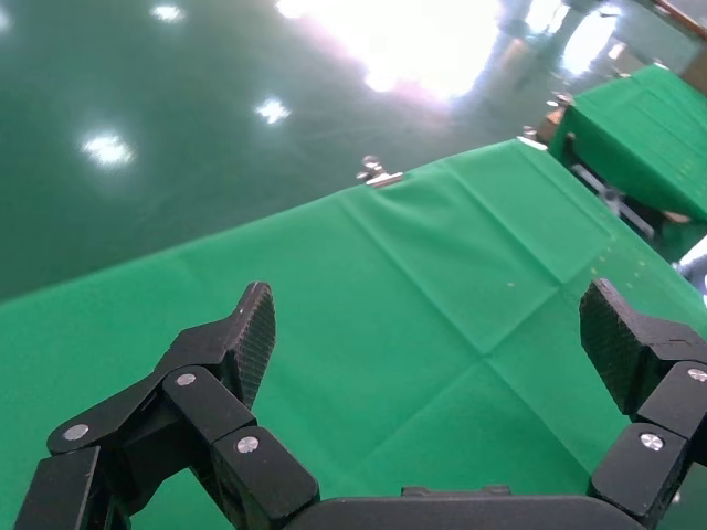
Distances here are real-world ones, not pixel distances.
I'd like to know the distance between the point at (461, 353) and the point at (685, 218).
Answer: about 1184 mm
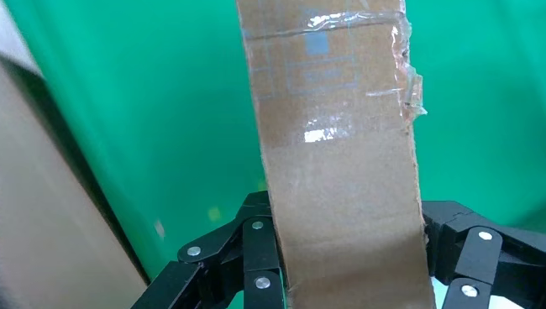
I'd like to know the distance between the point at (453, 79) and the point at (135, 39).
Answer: about 422 mm
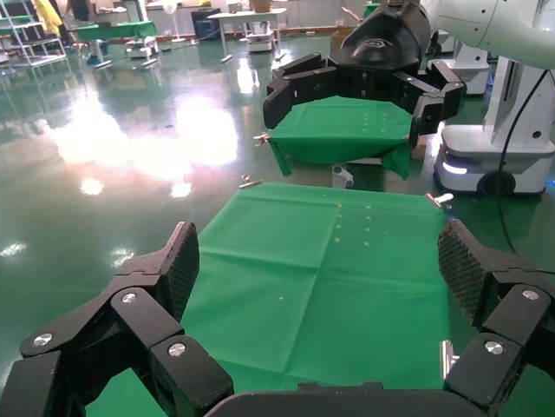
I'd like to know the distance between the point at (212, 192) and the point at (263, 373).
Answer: about 2313 mm
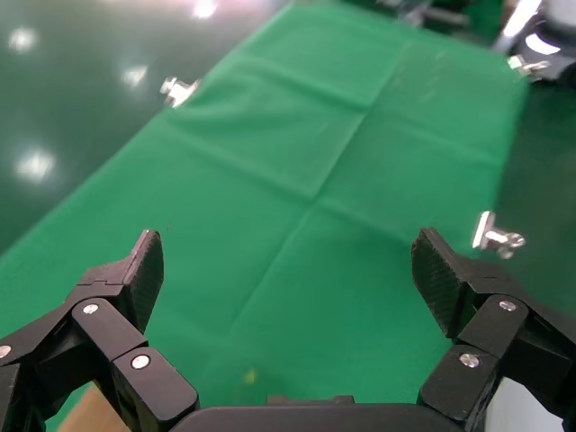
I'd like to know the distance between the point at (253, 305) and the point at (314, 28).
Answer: about 726 mm
